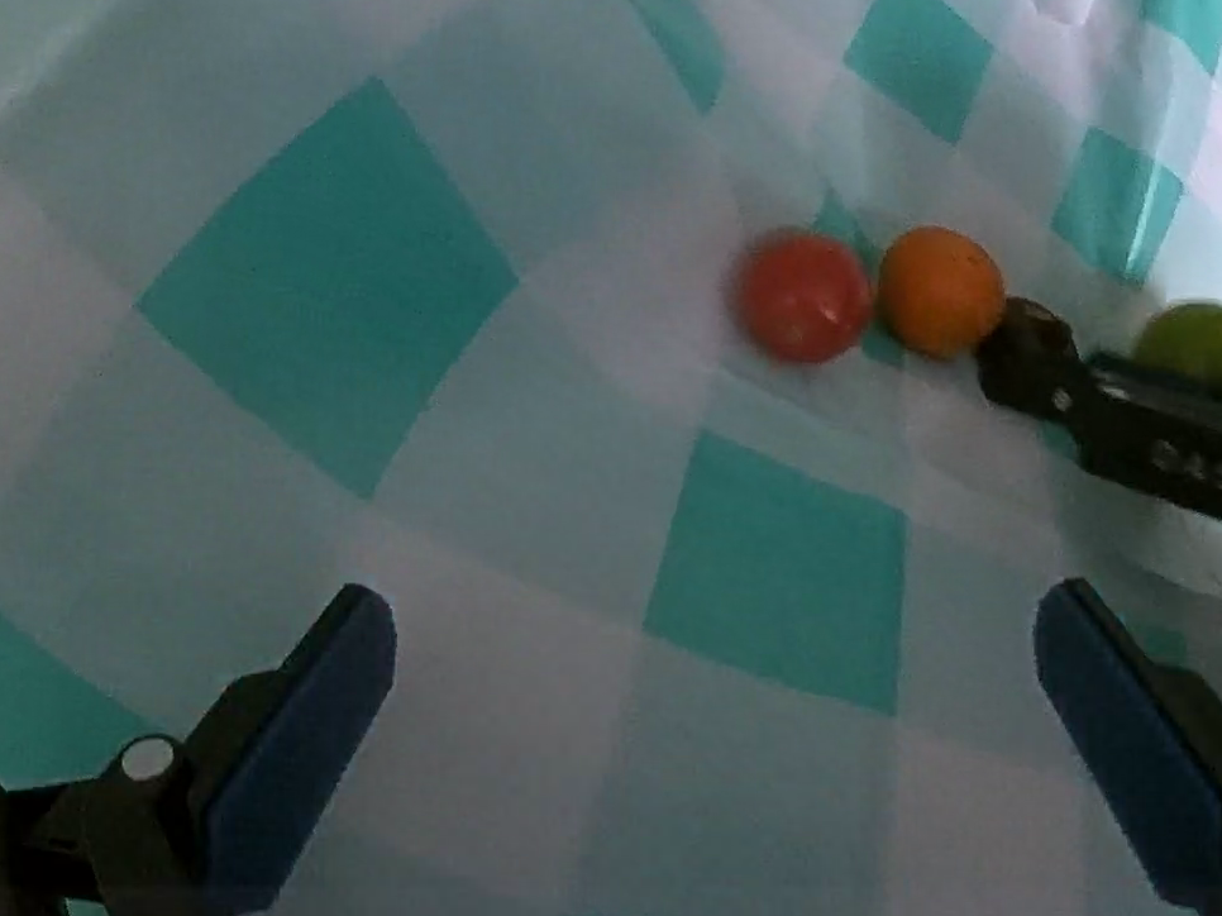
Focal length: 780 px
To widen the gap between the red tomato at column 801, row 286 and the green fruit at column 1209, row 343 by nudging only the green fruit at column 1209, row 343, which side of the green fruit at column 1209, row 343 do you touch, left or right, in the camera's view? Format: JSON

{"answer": "left"}

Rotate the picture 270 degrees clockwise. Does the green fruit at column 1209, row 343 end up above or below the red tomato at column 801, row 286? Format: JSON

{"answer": "above"}

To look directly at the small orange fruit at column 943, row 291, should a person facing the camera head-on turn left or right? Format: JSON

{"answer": "left"}

